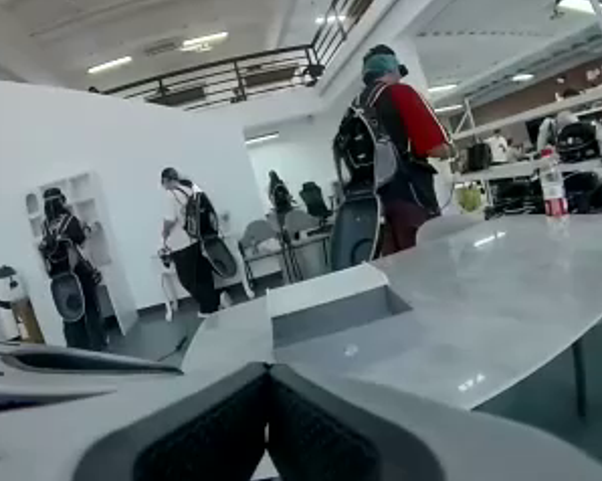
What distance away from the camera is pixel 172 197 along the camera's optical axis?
283.1cm

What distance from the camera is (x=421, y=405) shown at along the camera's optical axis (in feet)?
0.24

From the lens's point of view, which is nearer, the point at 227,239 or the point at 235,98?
the point at 227,239

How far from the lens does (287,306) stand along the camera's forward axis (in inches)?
23.43

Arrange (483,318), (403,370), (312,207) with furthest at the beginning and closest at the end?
1. (312,207)
2. (483,318)
3. (403,370)

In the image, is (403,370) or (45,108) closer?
(403,370)

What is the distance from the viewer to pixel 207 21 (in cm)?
539.0

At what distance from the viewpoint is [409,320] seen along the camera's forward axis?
1.527 feet

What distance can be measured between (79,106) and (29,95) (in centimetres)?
75.5

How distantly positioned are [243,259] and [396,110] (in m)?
2.49

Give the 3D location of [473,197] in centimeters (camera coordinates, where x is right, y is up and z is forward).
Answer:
(243.9, 57.8, 400.8)

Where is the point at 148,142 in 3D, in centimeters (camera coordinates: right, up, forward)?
(-178.4, 114.1, 320.0)

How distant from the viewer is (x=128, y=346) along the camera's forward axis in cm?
256.9

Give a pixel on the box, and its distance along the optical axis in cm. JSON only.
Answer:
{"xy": [332, 306], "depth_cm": 58.3}

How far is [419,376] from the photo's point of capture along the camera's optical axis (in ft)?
1.28

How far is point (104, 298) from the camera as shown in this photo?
3.01m

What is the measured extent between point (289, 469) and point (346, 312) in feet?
1.69

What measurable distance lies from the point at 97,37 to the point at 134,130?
154.36 inches
